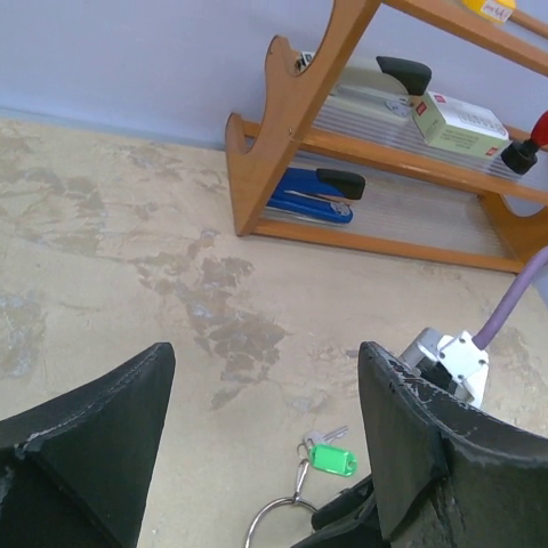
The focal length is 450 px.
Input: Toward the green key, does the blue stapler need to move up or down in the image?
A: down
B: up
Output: A
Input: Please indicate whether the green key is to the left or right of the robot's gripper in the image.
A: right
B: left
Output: A
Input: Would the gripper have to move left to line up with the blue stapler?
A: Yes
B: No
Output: B
